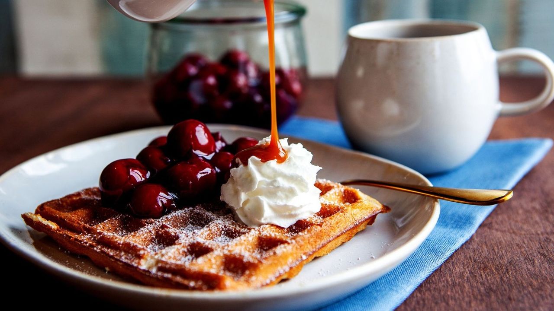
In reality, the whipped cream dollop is 1.8 inches wide.
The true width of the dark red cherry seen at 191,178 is 0.9 inches.
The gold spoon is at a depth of 14.1 inches.
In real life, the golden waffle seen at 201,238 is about 5.8 inches long.
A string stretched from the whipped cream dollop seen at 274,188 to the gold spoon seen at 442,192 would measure 3.0 inches.
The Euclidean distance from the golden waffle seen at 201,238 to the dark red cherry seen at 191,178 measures 1.3 inches.
